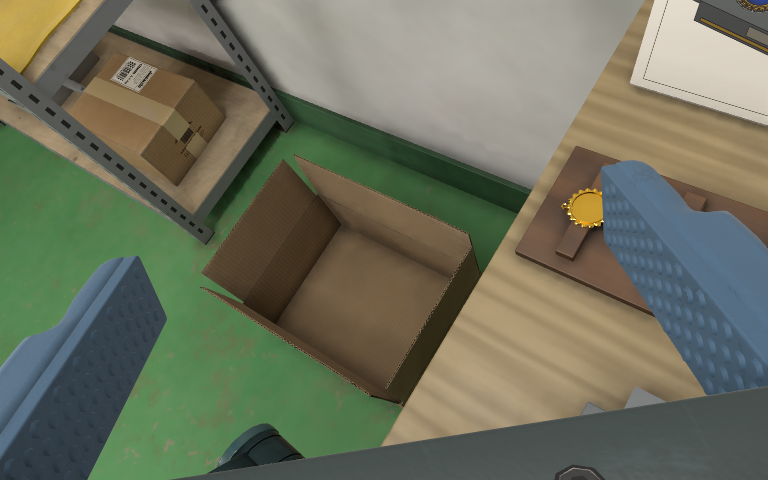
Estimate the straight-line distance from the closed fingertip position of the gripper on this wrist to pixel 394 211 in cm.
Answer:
101.3

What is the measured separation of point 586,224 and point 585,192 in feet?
0.084

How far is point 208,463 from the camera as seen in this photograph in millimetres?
1332

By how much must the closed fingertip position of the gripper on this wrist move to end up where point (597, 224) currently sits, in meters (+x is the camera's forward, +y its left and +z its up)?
(0.293, -0.155, 0.013)

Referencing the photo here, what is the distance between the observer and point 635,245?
12.7 cm

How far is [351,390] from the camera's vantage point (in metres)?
1.309

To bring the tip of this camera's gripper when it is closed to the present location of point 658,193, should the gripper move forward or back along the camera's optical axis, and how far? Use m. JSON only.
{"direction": "back", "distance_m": 0.027}

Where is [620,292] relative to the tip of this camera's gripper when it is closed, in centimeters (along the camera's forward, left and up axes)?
(27.9, -16.6, -3.4)

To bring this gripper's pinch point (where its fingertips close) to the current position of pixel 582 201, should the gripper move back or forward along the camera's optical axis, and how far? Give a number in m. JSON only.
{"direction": "forward", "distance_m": 0.305}

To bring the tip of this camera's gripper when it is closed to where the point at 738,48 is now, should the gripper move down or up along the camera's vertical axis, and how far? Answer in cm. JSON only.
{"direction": "up", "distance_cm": 13.6}

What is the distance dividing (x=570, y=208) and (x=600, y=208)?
0.068 ft

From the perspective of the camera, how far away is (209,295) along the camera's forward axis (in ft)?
4.959

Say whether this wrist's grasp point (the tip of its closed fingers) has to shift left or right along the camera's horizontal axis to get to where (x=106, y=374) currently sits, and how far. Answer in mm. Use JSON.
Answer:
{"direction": "left", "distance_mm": 54}

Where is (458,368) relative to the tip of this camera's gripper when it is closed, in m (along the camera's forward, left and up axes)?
(0.297, -0.057, -0.091)

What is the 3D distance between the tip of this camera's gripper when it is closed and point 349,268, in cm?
127.7

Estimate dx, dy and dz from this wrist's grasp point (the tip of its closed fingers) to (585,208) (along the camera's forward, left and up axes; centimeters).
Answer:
(30.2, -14.9, 2.4)

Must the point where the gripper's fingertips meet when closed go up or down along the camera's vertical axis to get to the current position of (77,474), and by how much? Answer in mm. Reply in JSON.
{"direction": "down", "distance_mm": 41}

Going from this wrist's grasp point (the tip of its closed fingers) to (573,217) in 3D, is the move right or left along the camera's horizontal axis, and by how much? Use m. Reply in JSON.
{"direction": "right", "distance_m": 0.140}

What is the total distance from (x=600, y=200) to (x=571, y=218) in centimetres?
2.5

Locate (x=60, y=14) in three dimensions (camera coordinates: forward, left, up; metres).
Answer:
(1.122, 0.579, 0.404)
